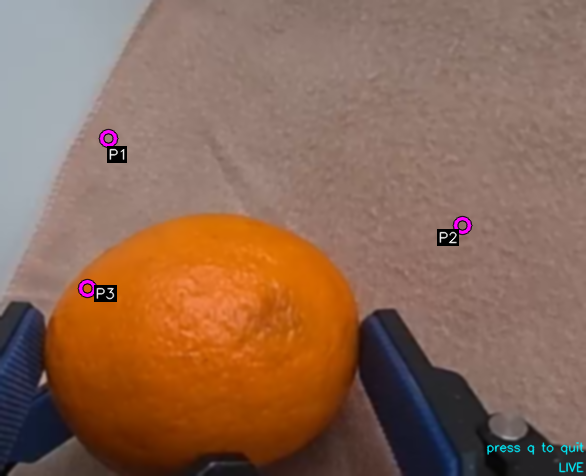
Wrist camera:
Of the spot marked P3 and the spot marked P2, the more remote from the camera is the spot marked P2.
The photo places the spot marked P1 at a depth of twenty-two centimetres.
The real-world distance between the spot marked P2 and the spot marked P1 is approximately fifteen centimetres.
